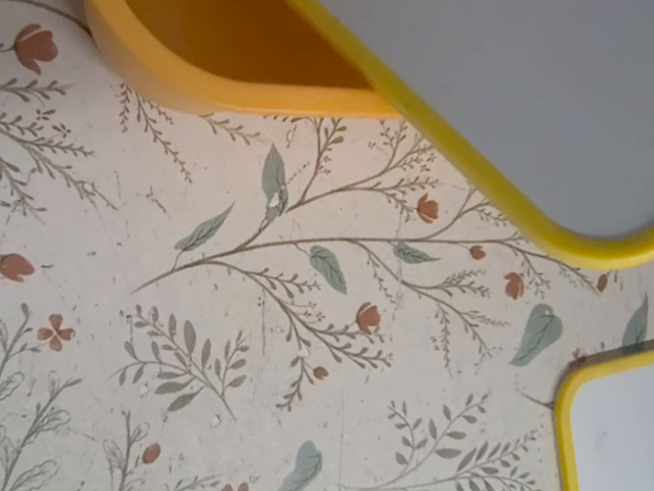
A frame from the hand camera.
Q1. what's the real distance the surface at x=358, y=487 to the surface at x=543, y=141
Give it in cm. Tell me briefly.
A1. roughly 17.1 cm

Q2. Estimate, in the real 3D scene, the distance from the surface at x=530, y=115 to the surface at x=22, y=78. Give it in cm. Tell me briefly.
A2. It's about 16.9 cm.

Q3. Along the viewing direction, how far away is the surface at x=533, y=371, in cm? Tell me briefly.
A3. Estimated at 32.5 cm.

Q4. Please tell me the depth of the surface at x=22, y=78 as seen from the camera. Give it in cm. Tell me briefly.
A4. Close to 22.4 cm.

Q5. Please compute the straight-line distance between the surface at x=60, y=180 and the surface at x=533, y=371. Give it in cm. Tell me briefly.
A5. 22.5 cm or so.

